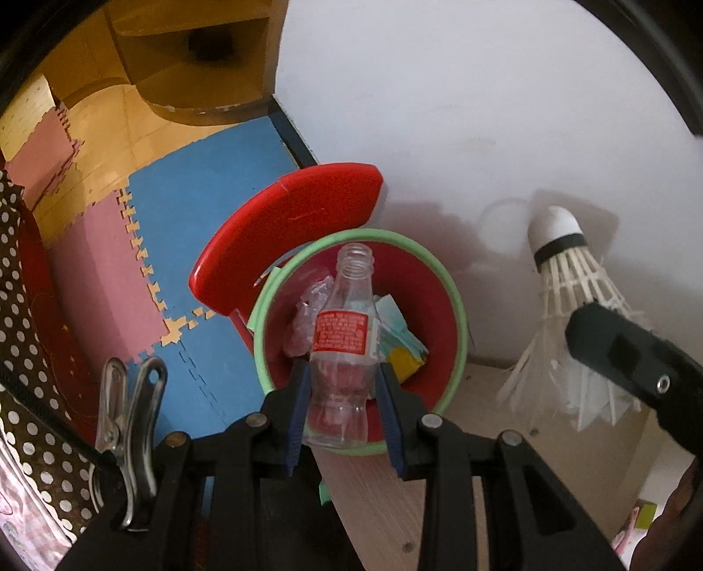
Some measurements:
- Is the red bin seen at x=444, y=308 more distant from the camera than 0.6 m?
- No.
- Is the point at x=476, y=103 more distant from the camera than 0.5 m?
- No.
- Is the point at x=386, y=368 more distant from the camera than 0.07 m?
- Yes.
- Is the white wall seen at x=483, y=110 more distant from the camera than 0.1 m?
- Yes.
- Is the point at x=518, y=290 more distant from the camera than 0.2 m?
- Yes.
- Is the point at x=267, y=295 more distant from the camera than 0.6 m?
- No.
